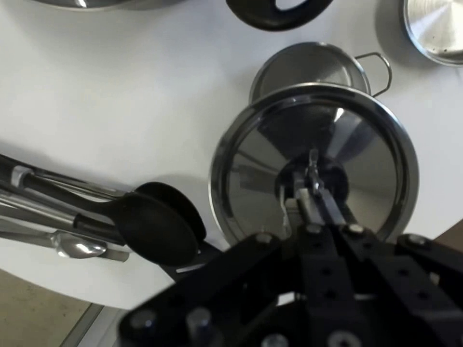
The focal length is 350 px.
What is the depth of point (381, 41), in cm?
32.0
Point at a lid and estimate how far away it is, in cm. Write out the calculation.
Position in the image: (322, 117)
Opposite edges: (212, 165), (416, 158)
Span in the image = √((416 − 212)² + (165 − 158)²) = 204 px
Actual span ≈ 11.0 cm
Distance = focal length × actual span / span in the image = 350 × 11.0 / 204 = 18.9 cm
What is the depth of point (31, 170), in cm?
40.2
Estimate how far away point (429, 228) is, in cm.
38.3
